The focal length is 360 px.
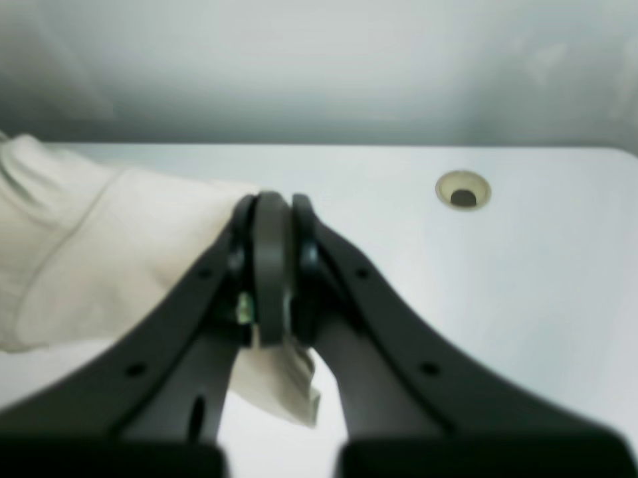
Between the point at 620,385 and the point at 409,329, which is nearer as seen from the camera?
the point at 409,329

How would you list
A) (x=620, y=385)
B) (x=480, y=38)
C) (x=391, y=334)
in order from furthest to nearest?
(x=480, y=38)
(x=620, y=385)
(x=391, y=334)

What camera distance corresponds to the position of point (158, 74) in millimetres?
562

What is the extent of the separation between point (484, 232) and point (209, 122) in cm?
47.4

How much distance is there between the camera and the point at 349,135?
62.5 centimetres

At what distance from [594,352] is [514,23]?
383 millimetres

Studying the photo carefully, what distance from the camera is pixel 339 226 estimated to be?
18.37 inches

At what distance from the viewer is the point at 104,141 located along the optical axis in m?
0.696

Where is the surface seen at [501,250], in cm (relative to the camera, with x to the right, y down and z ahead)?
(20.5, 1.3, 43.4)

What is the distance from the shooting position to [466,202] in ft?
1.542

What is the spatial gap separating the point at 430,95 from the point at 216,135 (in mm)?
365

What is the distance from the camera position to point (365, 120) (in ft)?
1.957

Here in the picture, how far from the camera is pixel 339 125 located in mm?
610

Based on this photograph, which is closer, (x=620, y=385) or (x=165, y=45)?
(x=620, y=385)

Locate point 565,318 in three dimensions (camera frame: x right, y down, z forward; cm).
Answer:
(24.7, 8.1, 39.1)

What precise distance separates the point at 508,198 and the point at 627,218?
125mm

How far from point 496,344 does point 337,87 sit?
0.405m

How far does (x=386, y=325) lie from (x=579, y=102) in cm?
62.2

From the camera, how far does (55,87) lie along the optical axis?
0.597 m

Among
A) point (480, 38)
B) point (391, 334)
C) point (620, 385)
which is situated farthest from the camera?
point (480, 38)

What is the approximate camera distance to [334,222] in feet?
1.545

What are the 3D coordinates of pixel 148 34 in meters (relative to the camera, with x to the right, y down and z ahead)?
(-0.249, -0.299, 0.508)

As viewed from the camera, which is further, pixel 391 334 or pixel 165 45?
pixel 165 45
